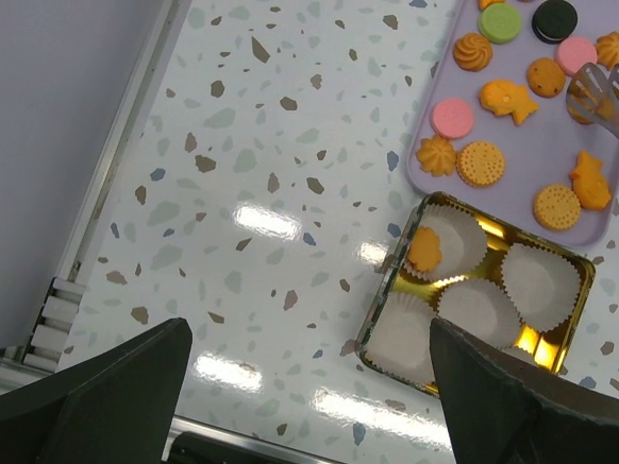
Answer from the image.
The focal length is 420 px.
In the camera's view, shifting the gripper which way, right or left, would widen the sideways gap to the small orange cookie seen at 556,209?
left
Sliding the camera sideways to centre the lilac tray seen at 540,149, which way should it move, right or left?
right
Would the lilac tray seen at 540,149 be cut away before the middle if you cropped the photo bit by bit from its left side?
no
